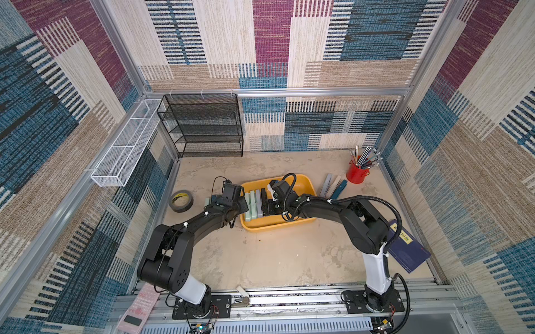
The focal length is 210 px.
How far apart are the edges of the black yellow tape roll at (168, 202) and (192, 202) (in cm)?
11.6
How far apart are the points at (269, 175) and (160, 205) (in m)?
0.58
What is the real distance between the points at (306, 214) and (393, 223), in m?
0.48
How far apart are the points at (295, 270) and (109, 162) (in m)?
0.77
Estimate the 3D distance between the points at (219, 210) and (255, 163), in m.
0.56
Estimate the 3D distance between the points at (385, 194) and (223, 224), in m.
0.82
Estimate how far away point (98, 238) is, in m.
0.70
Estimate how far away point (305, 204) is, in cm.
69.3
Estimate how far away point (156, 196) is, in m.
1.06
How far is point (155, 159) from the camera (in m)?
1.06
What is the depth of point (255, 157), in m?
1.22
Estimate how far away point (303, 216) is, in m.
0.72
